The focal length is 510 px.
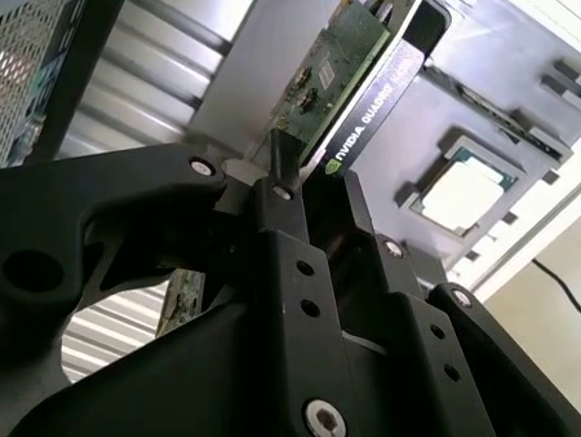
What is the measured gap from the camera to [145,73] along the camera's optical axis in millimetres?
298

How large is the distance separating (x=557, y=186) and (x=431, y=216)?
0.094m

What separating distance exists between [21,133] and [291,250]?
0.750 ft

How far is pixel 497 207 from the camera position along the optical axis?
13.70 inches

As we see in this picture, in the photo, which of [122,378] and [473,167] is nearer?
[122,378]

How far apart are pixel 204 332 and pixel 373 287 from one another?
4.3 centimetres

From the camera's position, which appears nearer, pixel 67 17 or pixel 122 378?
pixel 122 378

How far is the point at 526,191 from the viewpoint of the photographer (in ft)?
1.129

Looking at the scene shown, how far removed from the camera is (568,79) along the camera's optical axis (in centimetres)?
28.1

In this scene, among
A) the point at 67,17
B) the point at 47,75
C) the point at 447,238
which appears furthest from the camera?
the point at 447,238

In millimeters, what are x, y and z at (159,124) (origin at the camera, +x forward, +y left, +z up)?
(317, 82, 59)

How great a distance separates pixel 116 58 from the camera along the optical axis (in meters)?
0.292

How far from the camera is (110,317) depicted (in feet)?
1.360

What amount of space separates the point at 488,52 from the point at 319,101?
7.54 inches

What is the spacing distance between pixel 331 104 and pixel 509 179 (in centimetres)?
22.7

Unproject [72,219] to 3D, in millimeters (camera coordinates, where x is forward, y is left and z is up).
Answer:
(76, 33, 0)

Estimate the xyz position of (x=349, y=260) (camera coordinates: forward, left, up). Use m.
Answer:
(0.121, -0.014, -0.010)

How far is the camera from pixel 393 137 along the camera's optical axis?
1.045ft

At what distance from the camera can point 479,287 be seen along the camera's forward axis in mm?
400

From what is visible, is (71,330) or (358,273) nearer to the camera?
(358,273)

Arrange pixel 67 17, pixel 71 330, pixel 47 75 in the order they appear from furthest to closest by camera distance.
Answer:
pixel 71 330, pixel 47 75, pixel 67 17

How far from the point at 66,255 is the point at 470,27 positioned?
27.2 centimetres

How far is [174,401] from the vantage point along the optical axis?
0.211 feet
